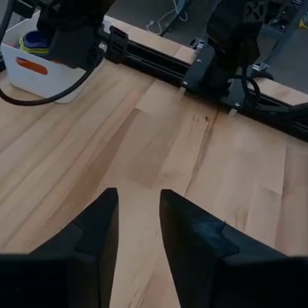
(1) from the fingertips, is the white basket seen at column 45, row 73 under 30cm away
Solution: no
